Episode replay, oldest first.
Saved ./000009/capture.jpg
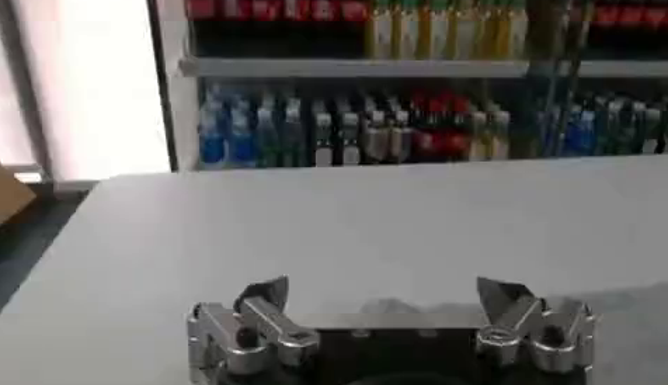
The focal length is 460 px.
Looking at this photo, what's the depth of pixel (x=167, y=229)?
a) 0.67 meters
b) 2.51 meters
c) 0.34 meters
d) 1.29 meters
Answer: c
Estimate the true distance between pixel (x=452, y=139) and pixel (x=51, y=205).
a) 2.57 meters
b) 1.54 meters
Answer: b
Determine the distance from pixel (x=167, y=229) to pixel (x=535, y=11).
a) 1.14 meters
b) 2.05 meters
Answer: a
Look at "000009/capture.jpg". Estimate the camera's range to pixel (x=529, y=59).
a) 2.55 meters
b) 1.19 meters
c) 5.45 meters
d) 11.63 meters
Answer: b
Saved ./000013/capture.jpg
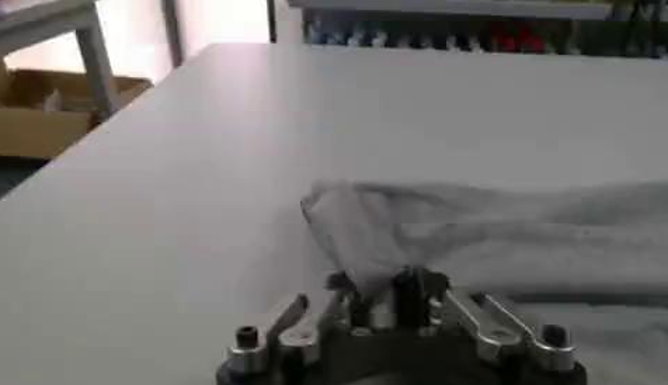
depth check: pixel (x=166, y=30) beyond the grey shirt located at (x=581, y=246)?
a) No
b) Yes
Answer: b
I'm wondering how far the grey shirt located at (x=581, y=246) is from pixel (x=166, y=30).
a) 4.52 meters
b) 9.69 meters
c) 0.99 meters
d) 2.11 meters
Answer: d
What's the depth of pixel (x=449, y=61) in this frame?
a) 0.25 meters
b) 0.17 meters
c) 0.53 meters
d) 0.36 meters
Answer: c
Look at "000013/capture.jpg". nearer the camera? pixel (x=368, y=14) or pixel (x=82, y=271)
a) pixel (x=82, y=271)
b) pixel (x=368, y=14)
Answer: a
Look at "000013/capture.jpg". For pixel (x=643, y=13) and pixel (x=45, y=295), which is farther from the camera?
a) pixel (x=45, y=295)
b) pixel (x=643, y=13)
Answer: b
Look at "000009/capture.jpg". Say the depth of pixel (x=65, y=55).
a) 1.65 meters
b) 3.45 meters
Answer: a
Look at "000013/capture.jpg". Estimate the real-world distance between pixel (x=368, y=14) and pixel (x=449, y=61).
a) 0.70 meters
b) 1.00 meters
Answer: b
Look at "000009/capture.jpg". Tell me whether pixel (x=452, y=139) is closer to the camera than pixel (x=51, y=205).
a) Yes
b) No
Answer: a
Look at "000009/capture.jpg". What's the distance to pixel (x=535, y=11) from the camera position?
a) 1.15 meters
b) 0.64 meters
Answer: a
